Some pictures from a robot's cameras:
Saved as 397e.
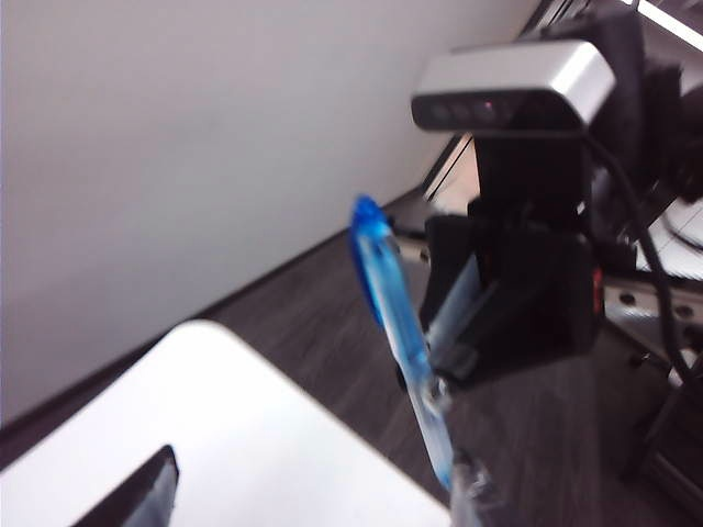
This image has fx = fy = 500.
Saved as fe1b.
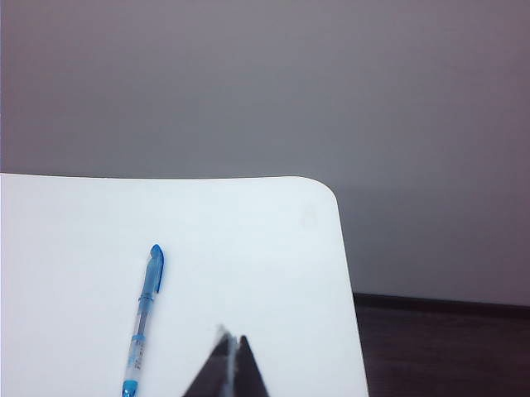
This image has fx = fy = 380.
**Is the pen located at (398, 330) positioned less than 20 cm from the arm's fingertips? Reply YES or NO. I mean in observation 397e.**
YES.

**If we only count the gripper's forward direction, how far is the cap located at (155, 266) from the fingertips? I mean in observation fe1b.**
21.1 cm.

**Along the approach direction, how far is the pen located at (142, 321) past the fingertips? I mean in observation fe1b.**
15.3 cm.

